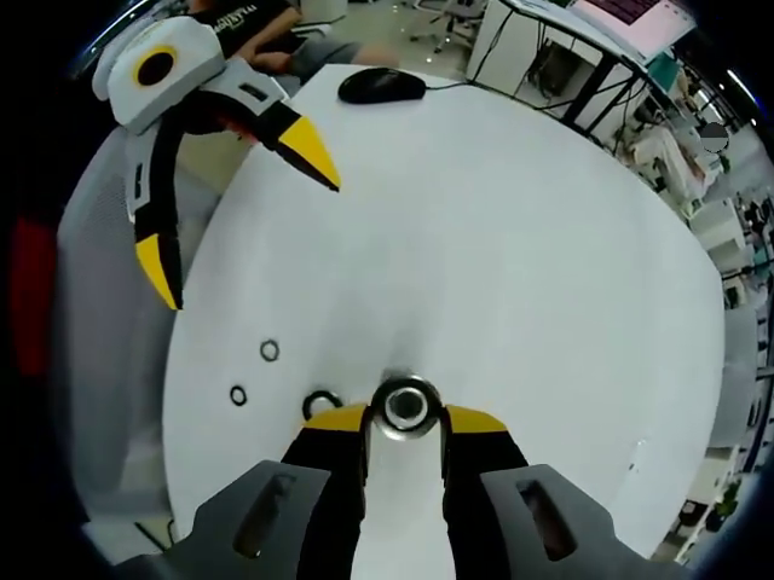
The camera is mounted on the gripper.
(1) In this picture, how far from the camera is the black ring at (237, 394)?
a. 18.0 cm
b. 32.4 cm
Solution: a.
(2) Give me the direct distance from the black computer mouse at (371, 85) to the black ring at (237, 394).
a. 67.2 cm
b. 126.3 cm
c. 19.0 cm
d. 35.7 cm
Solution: d.
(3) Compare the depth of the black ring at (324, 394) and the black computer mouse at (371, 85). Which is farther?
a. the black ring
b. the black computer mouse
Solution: b.
